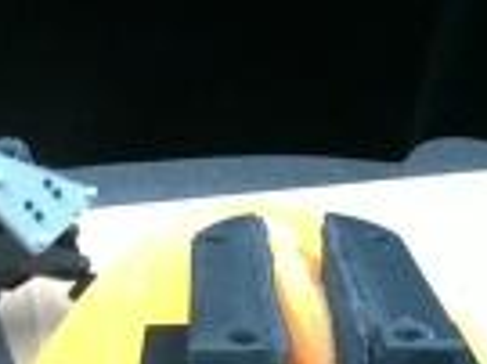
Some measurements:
The photo places pixel [395, 44] at a depth of 1.5 metres.
The distance between the lens and pixel [383, 167] is 1.7 metres.
The distance from pixel [383, 167] to pixel [395, 44] is 0.3 metres.
Pixel [189, 124] and pixel [88, 247] sit about 1.0 metres from each other.
Pixel [189, 124] has a depth from the camera of 1.5 metres.
The depth gap between pixel [88, 247] and the farther pixel [55, 135] is 0.9 metres.
